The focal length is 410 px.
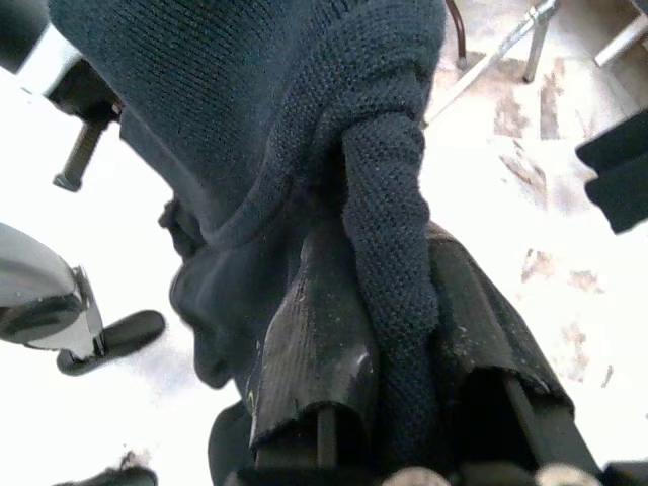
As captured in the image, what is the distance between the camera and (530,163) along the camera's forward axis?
1029mm

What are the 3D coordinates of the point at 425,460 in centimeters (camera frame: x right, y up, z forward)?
(1.4, -3.1, 5.7)

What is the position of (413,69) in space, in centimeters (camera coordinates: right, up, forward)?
(1.4, 2.7, 6.4)

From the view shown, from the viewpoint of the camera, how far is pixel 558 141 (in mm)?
1070

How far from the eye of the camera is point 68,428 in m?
0.661

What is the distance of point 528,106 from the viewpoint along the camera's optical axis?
3.573ft

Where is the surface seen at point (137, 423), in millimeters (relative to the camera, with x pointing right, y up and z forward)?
(-315, -310, 680)

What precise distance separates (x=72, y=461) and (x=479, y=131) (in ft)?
3.572

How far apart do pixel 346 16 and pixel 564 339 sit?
101.4cm

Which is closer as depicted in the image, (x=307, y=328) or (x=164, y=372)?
(x=307, y=328)

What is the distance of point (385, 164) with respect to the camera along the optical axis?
61mm

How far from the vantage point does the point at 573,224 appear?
0.994 metres

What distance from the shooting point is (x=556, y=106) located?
1108 mm

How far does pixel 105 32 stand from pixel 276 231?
5.9cm

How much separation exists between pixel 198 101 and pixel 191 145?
0.050ft

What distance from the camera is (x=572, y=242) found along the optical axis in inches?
38.43

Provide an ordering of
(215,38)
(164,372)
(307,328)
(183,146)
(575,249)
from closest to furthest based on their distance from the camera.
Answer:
(307,328) < (215,38) < (183,146) < (164,372) < (575,249)

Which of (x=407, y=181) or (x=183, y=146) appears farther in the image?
(x=183, y=146)

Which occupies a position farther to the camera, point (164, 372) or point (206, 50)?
point (164, 372)

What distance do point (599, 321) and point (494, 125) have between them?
534 mm

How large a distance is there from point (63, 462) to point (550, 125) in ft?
4.245

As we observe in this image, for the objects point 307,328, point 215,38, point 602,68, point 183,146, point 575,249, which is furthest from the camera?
point 602,68

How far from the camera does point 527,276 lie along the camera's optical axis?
0.924 meters
